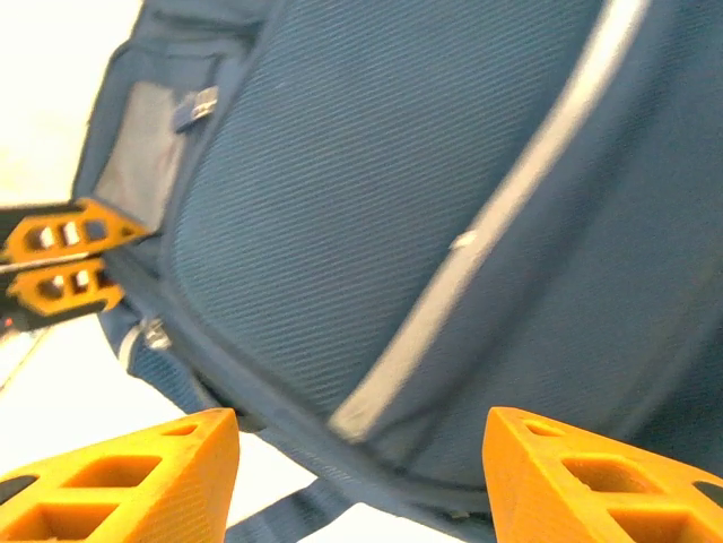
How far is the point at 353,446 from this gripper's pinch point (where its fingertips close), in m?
0.062

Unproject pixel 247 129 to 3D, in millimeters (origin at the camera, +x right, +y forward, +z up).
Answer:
(-42, 169, 53)

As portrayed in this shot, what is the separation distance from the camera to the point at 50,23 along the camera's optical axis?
17.52 inches

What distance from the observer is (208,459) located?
0.078m

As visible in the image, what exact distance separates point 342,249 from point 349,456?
0.230 feet

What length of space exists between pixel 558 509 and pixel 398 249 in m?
0.100

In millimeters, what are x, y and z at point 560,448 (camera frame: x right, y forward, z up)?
(33, 73, -30)

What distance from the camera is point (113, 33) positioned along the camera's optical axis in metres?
0.393

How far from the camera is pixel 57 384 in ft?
1.208

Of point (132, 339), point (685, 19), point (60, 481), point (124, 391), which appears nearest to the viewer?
point (60, 481)

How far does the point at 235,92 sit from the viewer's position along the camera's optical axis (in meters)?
0.173

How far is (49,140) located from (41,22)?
0.139m

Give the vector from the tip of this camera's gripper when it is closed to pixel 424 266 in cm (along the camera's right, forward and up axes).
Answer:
(2.1, 5.6, 3.5)

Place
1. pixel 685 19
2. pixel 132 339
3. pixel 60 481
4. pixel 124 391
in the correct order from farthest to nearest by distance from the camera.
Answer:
pixel 124 391 → pixel 132 339 → pixel 685 19 → pixel 60 481

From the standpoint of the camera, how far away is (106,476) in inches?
2.83

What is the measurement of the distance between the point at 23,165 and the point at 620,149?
513 mm

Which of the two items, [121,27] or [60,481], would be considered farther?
[121,27]

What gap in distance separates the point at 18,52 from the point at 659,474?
0.625 meters

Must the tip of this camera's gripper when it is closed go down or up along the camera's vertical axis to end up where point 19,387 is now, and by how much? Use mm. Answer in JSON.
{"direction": "down", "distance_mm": 72}

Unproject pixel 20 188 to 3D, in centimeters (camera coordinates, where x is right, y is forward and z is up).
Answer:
(-33.2, 43.3, 7.9)

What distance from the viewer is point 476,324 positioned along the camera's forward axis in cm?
14.8

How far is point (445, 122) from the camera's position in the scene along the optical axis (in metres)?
0.150

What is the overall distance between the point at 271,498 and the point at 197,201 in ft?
0.609

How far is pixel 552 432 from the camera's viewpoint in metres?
0.079

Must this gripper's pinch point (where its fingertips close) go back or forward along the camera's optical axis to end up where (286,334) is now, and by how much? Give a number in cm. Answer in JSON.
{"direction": "forward", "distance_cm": 6.2}

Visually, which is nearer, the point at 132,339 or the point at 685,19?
the point at 685,19

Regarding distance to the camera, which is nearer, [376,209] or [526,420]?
[526,420]
